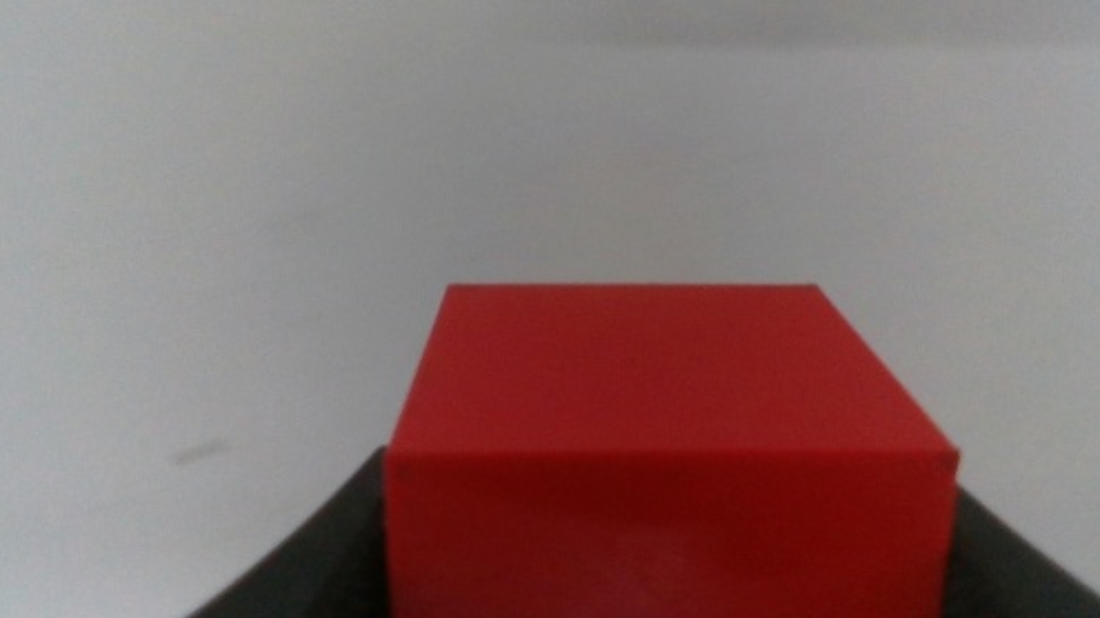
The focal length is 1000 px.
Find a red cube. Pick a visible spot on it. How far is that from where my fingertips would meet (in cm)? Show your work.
Where the fingertips would meet: pixel (638, 534), depth ≈ 11.9 cm
Red cube: pixel (672, 465), depth ≈ 8.4 cm
Forward = object depth − fingertip depth = 8.4 − 11.9 = -3.5 cm
Right of the fingertips ≈ 0.1 cm
Down from the fingertips ≈ -1.5 cm
Distance = √(forward² + right² + down²) = √((-3.5)² + 0.1² + (-1.5)²) = 3.8 cm
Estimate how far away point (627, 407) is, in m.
0.092
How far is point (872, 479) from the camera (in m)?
0.089
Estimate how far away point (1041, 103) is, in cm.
20.9
